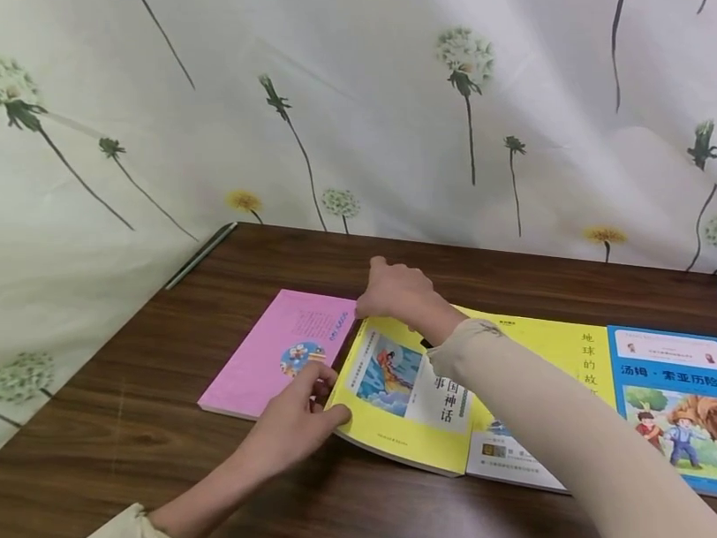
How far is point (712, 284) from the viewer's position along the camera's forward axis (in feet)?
1.914

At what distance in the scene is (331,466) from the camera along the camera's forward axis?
47.9 cm

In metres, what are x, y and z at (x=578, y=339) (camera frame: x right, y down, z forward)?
(0.297, 0.108, 0.536)

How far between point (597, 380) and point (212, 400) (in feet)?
1.529

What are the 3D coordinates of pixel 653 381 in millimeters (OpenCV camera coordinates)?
(361, 156, 470)

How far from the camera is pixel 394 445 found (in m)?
0.449

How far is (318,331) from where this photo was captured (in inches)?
24.00

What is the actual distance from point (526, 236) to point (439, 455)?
0.397 m

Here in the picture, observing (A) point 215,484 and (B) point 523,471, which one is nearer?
(A) point 215,484

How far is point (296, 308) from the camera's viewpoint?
25.38 inches

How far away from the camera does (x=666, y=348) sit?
50.1cm

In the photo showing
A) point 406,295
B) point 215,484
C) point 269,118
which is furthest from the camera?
point 269,118

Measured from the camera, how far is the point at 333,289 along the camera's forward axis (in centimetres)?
66.8

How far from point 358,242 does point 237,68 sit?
340 mm

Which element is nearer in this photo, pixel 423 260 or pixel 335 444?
pixel 335 444

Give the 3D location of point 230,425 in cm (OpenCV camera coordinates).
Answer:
(-14.5, 20.2, 54.1)

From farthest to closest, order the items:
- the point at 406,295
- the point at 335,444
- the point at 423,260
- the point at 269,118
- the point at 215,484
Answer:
the point at 423,260
the point at 269,118
the point at 335,444
the point at 406,295
the point at 215,484

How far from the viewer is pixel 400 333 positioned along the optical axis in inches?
21.65

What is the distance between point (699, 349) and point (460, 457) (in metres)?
0.357

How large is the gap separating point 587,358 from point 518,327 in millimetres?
100

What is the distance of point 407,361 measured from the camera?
521mm

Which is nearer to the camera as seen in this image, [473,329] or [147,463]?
[473,329]

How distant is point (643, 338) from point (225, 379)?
1.793ft
